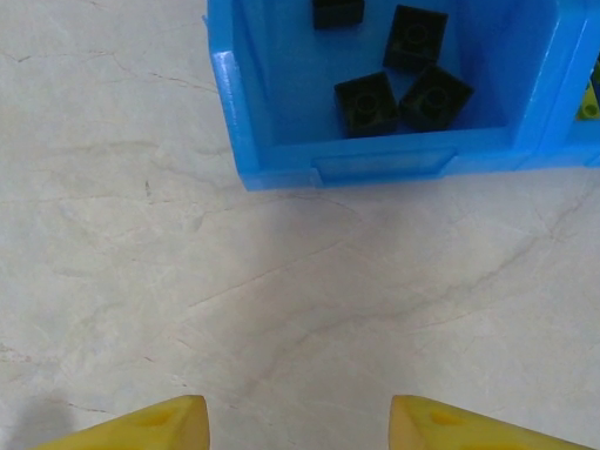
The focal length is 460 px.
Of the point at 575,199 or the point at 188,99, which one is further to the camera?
the point at 188,99

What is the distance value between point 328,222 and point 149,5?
0.660 ft

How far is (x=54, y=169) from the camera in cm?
30.6

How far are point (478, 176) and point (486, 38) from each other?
80 millimetres

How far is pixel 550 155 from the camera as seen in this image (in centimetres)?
24.2

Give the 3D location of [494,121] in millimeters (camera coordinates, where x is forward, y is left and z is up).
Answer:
(251, -105, 55)

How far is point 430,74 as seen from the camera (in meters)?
0.28

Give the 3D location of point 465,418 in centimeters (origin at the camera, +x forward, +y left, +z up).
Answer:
(7.6, -2.8, -3.3)

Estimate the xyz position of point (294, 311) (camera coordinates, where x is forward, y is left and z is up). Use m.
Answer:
(0.277, 0.004, -0.053)

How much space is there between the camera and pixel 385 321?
0.897 ft

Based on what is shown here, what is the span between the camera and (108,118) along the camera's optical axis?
31.2 cm

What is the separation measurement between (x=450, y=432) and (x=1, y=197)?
325 mm

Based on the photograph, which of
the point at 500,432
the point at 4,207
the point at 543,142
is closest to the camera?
the point at 500,432

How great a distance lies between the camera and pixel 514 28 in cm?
22.5

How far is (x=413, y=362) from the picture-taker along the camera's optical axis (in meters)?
0.27

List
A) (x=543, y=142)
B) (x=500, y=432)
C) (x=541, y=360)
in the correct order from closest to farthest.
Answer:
(x=500, y=432)
(x=543, y=142)
(x=541, y=360)

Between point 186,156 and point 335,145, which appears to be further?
point 186,156

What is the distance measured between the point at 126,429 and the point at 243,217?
22.2 centimetres

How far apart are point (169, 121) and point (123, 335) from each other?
0.14m

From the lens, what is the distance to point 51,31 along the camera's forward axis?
1.079 ft

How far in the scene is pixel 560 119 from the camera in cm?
22.1

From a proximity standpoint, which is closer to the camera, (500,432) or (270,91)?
(500,432)

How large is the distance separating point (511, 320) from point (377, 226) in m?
0.10
